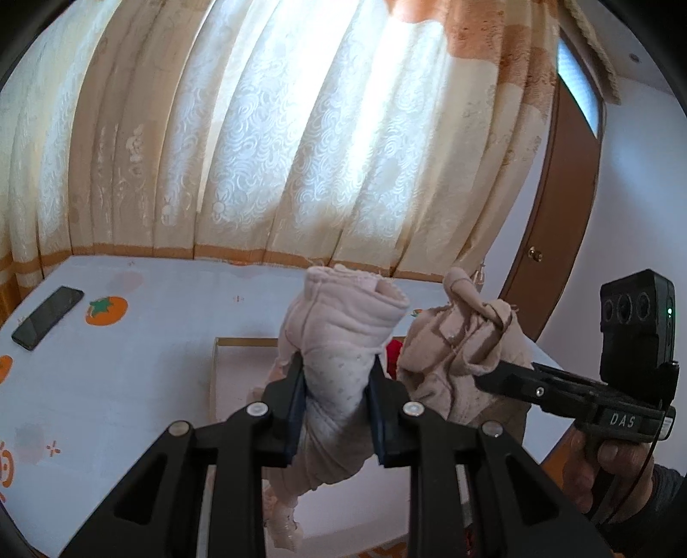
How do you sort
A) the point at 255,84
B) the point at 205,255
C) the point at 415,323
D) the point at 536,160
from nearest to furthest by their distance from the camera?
1. the point at 415,323
2. the point at 255,84
3. the point at 205,255
4. the point at 536,160

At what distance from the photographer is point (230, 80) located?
13.21 inches

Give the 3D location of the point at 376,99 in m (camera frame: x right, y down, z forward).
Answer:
(0.088, -0.409, 0.441)

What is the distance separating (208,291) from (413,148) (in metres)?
0.53

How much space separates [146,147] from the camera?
0.34 m

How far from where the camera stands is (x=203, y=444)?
0.202ft

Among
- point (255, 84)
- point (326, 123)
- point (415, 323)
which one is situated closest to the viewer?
point (415, 323)

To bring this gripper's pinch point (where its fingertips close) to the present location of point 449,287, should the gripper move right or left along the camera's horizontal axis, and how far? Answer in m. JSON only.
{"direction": "right", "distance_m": 0.074}

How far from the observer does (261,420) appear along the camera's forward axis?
70 mm

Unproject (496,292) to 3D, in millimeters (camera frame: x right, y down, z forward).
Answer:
(710, -4, 1004)

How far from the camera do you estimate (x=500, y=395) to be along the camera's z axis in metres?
0.12

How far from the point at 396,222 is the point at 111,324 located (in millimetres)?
619

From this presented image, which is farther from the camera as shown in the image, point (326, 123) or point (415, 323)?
point (326, 123)

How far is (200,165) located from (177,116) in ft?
0.37

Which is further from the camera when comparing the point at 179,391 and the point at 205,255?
the point at 205,255

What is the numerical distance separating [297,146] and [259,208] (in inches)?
5.86

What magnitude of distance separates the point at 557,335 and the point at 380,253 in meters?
1.72

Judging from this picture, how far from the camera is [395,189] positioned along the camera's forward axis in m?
0.56

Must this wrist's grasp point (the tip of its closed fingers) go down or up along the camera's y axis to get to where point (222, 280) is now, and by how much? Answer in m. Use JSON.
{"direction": "up", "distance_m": 0.058}

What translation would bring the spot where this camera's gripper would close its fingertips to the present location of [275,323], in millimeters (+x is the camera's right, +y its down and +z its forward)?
(-93, 12, 267)

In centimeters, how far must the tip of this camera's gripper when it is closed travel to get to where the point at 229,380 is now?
19.1

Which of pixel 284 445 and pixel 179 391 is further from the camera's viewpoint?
pixel 179 391

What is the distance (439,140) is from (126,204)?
0.74 m

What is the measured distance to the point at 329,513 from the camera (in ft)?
0.54

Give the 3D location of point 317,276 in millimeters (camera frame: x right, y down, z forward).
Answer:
(-7, -6, 102)

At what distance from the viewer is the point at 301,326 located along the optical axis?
10.3 centimetres

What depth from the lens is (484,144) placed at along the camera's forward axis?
0.54 m
